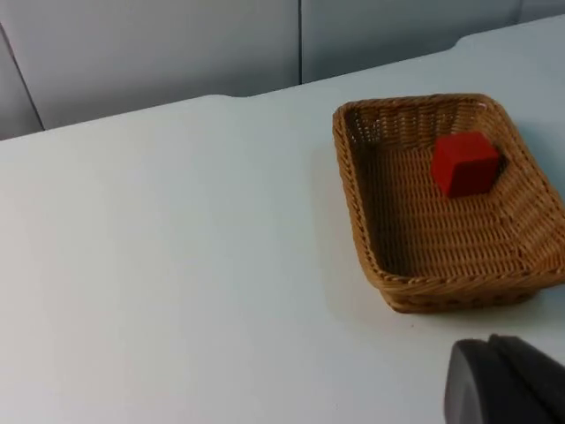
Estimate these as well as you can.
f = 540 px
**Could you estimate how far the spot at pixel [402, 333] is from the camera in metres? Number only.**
0.495

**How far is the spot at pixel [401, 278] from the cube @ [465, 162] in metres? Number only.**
0.182

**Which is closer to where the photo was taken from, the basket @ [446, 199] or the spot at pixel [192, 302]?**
spot at pixel [192, 302]

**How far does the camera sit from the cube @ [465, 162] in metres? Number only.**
0.586

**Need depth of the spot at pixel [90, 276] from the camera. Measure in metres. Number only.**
0.561

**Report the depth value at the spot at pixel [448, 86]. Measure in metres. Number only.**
0.798

